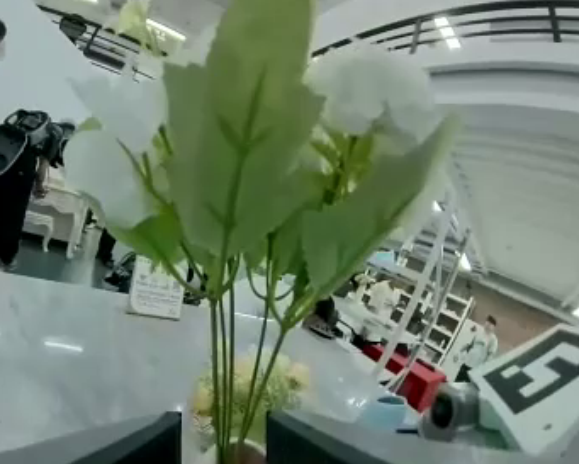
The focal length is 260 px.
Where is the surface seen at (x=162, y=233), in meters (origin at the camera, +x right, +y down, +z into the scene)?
(-0.047, -0.001, 0.089)

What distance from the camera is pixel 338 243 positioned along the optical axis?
0.297ft

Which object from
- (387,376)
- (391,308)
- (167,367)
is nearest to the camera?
(167,367)

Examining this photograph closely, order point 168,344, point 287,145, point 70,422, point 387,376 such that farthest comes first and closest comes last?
point 387,376 → point 168,344 → point 70,422 → point 287,145

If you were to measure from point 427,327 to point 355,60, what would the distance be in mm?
2301

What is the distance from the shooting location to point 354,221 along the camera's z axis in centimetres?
8.2

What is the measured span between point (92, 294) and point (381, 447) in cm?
54.8

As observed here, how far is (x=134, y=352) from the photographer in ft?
0.99

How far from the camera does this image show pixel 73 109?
2327 millimetres

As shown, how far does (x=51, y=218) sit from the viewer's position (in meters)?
2.02

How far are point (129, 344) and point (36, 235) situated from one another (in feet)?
9.68

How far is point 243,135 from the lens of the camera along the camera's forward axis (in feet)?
0.26

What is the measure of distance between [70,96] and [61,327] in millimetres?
3475

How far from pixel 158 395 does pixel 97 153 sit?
30.7 cm

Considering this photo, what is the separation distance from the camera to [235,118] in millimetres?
76

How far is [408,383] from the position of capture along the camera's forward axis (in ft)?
6.25

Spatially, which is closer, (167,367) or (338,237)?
(338,237)

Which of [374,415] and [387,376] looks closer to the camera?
[374,415]

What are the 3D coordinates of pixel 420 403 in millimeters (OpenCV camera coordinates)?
(1157, 1335, 1793)

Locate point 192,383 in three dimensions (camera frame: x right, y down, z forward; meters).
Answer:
(-0.131, 0.212, 0.301)

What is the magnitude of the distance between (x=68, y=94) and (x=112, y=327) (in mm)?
3478

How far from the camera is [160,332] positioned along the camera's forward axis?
1.313 ft

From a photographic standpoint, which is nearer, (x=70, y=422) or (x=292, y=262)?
(x=292, y=262)
